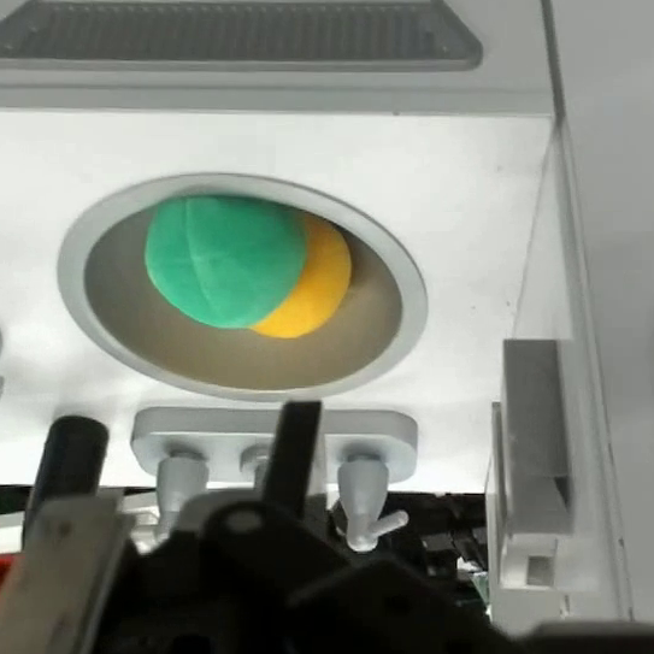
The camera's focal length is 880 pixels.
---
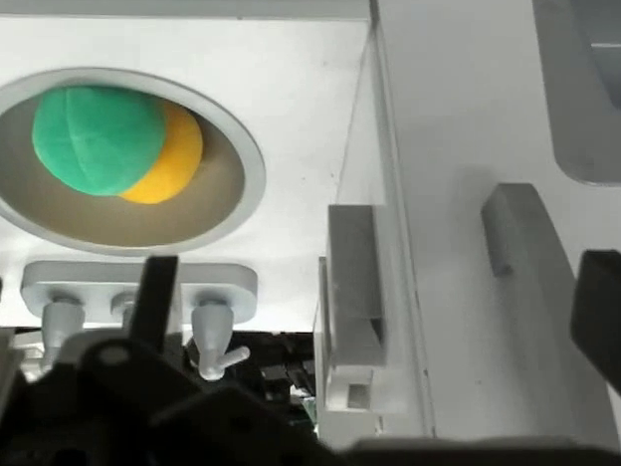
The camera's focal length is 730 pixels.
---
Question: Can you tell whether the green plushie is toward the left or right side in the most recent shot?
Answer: Left

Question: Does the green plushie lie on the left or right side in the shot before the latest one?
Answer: Left

